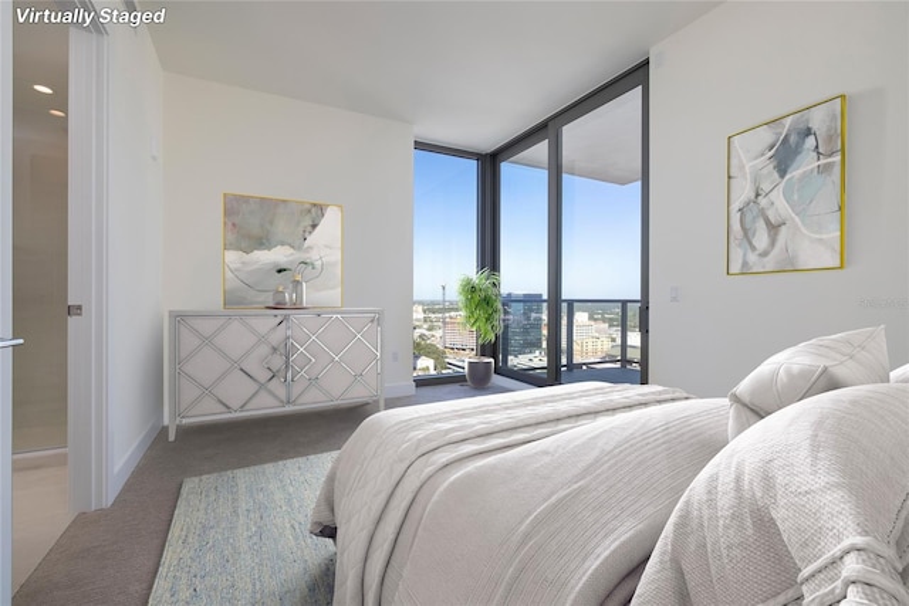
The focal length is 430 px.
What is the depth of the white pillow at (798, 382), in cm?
72.9
